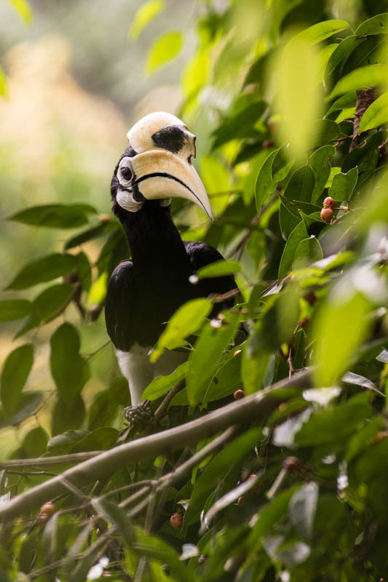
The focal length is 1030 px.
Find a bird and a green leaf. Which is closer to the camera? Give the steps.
Bird: pixel (155, 249), depth: about 138.3 cm
Green leaf: pixel (298, 95), depth: about 68.8 cm
Compare the depths: 68.8 < 138.3
Closer: green leaf
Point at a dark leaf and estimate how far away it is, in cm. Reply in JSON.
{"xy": [54, 215], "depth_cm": 133.3}
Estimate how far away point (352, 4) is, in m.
1.15
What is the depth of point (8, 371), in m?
1.22
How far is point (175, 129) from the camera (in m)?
1.30
